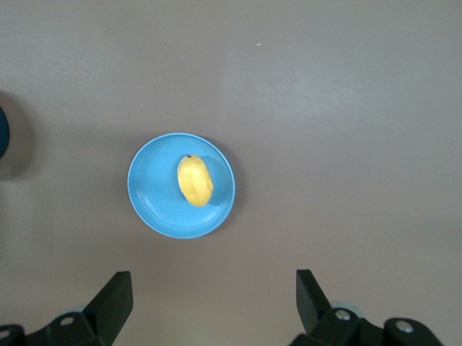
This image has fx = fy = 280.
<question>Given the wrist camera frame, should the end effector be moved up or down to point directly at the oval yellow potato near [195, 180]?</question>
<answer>up</answer>
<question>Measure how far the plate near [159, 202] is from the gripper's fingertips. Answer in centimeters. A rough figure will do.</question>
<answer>around 39 centimeters</answer>
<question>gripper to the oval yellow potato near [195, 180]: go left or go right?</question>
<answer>left</answer>
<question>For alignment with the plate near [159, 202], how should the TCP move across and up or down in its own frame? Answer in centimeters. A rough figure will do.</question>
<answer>left by 12 centimeters and down by 4 centimeters</answer>
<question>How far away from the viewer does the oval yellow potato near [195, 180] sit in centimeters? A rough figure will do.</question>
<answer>around 46 centimeters</answer>
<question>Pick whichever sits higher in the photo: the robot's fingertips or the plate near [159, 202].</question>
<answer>the plate near [159, 202]</answer>
